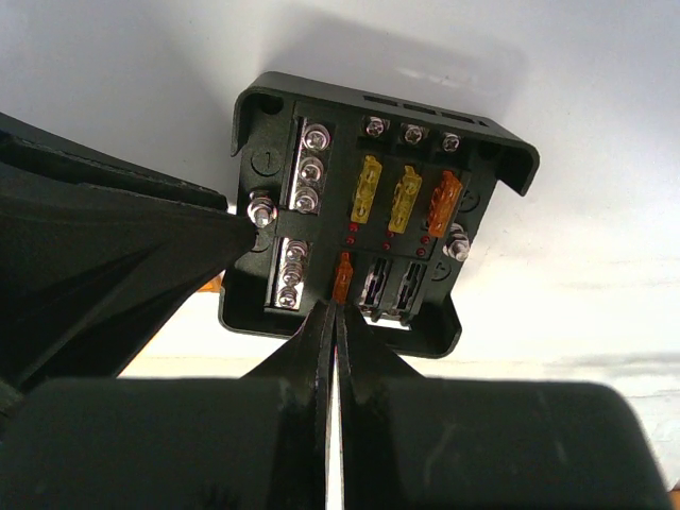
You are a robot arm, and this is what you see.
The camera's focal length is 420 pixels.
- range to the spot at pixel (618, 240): 6.8 in
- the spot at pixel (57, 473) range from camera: 1.1 in
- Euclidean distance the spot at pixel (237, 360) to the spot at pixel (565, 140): 6.6 in
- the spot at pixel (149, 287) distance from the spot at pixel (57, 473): 3.9 in
